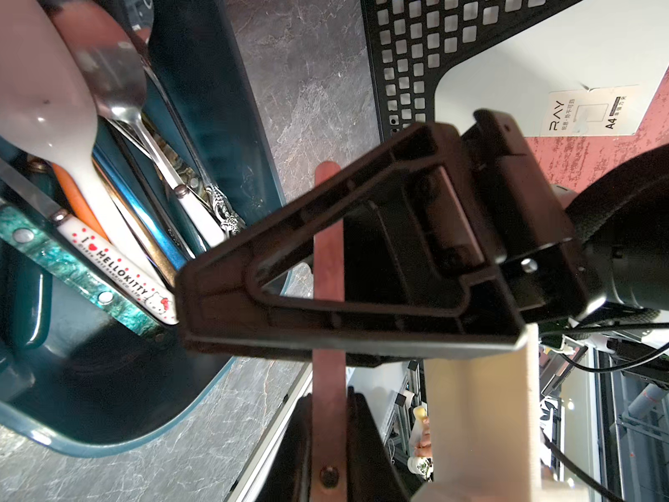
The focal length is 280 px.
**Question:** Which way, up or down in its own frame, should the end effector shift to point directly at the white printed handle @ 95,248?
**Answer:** It's up in the gripper's frame.

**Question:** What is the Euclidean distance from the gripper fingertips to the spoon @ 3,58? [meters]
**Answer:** 0.167 m away.

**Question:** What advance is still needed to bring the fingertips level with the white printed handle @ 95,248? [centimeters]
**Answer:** 7.2 cm or so.

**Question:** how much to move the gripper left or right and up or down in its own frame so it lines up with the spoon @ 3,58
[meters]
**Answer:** It's 0.120 m to the left and 0.100 m up in the gripper's frame.

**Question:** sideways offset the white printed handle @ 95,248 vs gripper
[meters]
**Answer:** It comes to 0.125 m to the left.

